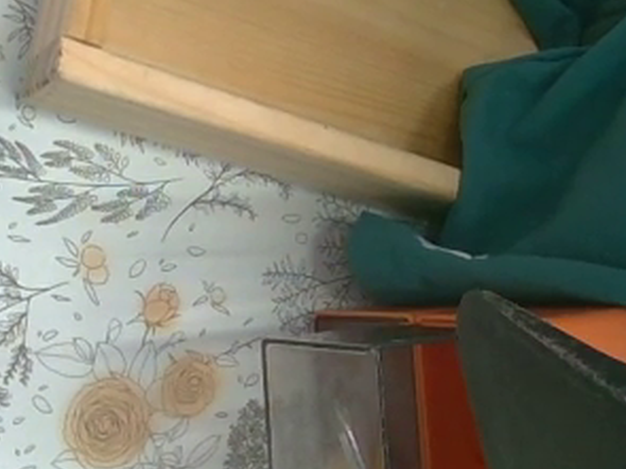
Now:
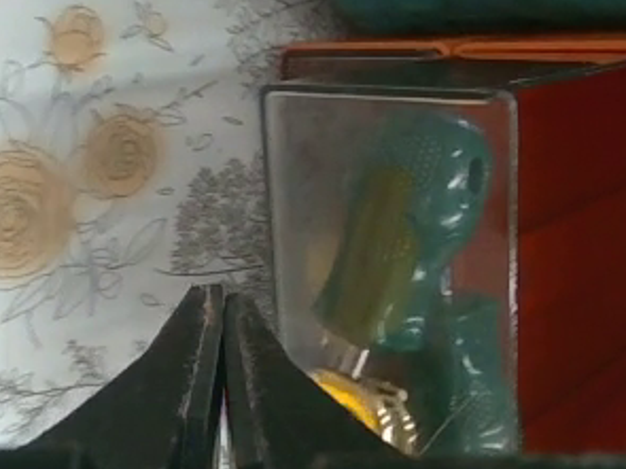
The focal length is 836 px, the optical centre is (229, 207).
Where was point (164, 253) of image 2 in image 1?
[218, 461]
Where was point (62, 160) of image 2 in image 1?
[145, 387]
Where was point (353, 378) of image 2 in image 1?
out of view
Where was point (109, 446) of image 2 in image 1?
on the gripper
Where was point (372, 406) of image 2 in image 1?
out of view
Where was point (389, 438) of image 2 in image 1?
out of view
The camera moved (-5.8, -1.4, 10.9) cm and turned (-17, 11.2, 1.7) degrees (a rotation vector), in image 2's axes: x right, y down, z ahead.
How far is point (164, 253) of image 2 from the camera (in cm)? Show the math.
In image 1: (218, 461)
Lens distortion: small
Corrected for the turn = (218, 461) rotated by (17, -11.2, -1.7) degrees = (59, 210)
Shift in x = 59 − 164 = -105 px
Pixels from centre = 59 − 229 = -170 px
Depth = (focal length × move right − pixels from centre × move ahead) ÷ shift = (836 × (-5.8) − (-170) × 10.9) ÷ (-105) = (-4848.8 − (-1853)) ÷ (-105) = -2995.8 ÷ (-105) = 28.5 cm
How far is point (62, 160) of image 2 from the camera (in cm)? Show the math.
In image 1: (145, 387)
Lens distortion: small
Corrected for the turn = (145, 387) rotated by (17, -11.2, -1.7) degrees = (-21, 142)
Shift in x = -21 − 62 = -83 px
Pixels from centre = -21 − 229 = -250 px
Depth = (focal length × move right − pixels from centre × move ahead) ÷ shift = (836 × (-5.8) − (-250) × 10.9) ÷ (-83) = (-4848.8 − (-2725)) ÷ (-83) = -2123.8 ÷ (-83) = 25.6 cm
